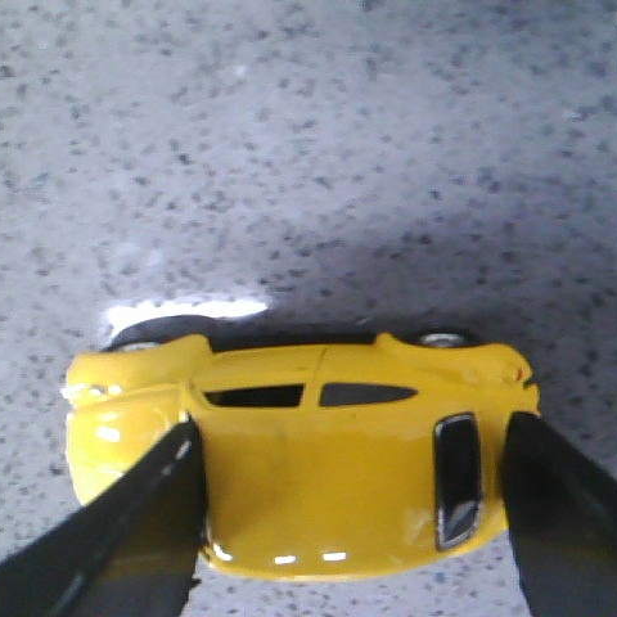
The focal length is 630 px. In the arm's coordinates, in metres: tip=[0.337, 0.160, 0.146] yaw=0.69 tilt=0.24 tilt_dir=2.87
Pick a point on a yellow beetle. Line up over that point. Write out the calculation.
Yellow beetle: pixel (351, 455)
Where the gripper would land: (368, 467)
Offset right in the image ≈ -0.002 m
Offset up in the image ≈ 0.003 m
Image right, in the arm's axes = (cos(yaw), sin(yaw)) = (cos(0.69), sin(0.69)) = (0.771, 0.637)
Image up, in the arm's axes = (-sin(yaw), cos(yaw)) = (-0.637, 0.771)
Move = offset right × image right + offset up × image up = -0.002 × (0.771, 0.637) + 0.003 × (-0.637, 0.771) = (-0.003, 0.001) m
New position = tip + move = (0.337, 0.160) + (-0.003, 0.001) = (0.334, 0.161) m
Length of the move = √((-0.003)² + 0.001²) = 0.003 m
Already lined up (within 0.02 m)? 0.003 < 0.02, so yes
